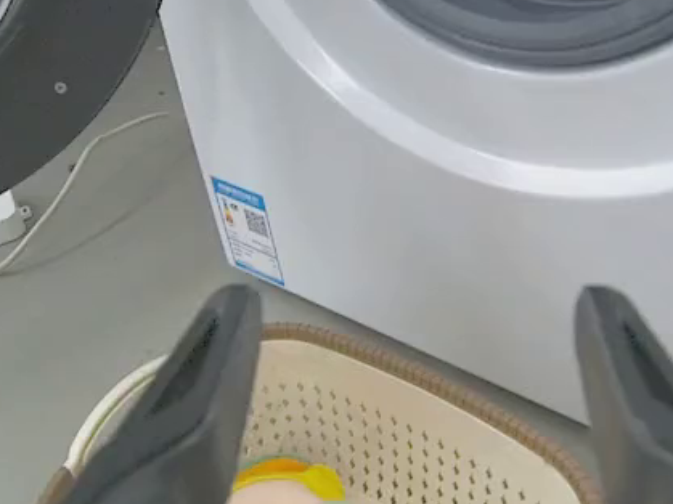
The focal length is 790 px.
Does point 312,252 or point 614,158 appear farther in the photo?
point 312,252

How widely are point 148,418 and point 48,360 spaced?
0.762 meters

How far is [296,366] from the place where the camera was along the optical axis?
22.35 inches

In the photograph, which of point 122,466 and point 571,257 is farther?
point 571,257

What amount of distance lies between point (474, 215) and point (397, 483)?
8.00 inches

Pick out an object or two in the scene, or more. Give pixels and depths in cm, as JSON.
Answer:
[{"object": "washing machine door", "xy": [103, 13], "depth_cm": 53.7}, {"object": "laundry basket", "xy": [448, 445], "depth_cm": 51.7}]

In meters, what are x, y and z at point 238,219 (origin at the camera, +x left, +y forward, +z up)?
(0.092, 0.760, 0.032)

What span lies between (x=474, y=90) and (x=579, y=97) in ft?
0.246

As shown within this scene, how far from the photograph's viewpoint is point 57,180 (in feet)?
3.533

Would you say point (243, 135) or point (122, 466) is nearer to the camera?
point (122, 466)

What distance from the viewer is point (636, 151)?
0.459 meters

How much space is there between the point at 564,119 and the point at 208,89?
32.0 cm

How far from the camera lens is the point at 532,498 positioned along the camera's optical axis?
47.7 centimetres

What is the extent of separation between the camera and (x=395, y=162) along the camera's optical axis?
1.895 feet

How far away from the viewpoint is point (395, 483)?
0.572 m

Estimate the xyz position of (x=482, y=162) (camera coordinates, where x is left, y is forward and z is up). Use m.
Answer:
(-0.100, 0.536, 0.062)

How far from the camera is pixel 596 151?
47.8cm

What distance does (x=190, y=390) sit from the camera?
0.318ft
